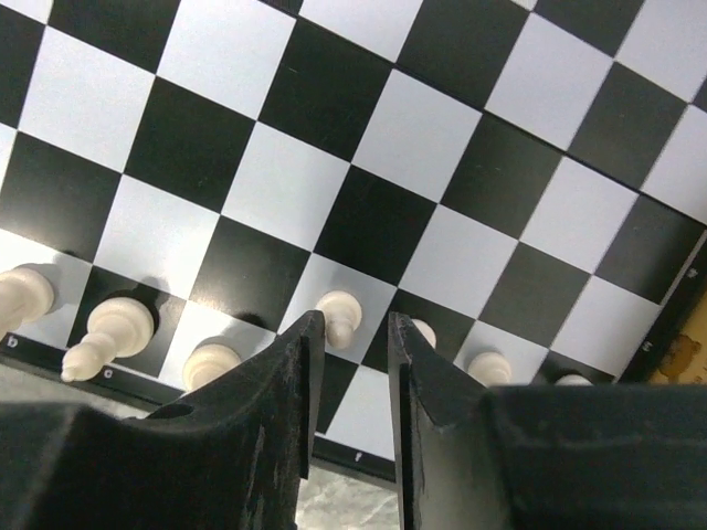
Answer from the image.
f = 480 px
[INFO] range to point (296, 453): 109 millimeters
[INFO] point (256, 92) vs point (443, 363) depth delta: 43 millimeters
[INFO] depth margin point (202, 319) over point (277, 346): 45 millimeters
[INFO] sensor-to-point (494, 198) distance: 159 millimeters
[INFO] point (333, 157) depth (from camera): 152 millimeters
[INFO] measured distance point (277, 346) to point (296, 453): 26 millimeters
